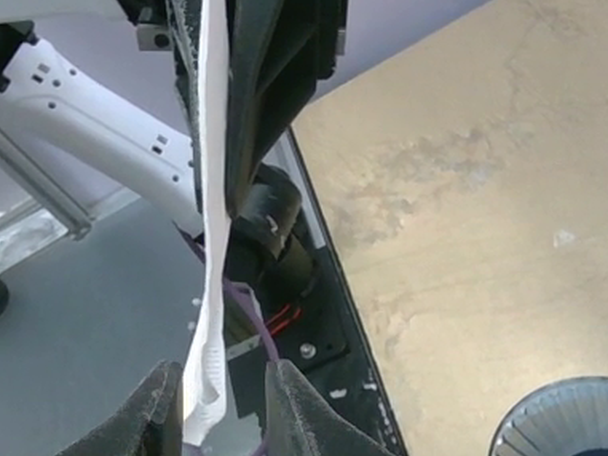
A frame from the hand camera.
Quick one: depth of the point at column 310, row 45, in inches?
10.0 in
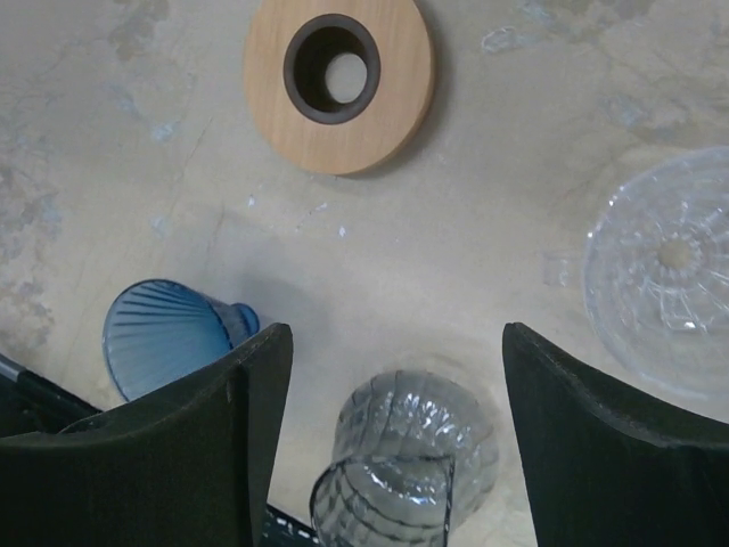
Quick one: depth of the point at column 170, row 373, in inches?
13.4 in
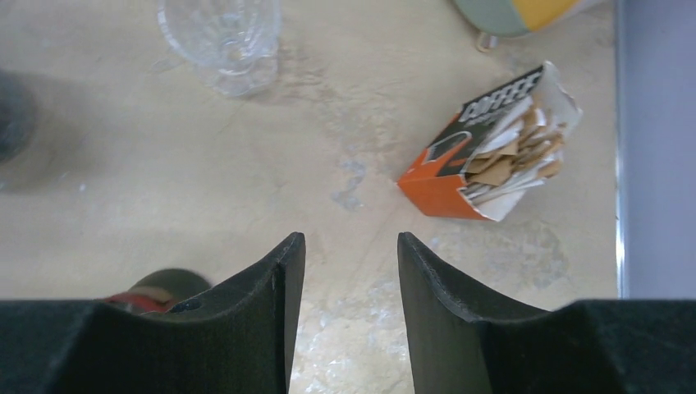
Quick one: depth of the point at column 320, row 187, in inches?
15.6 in
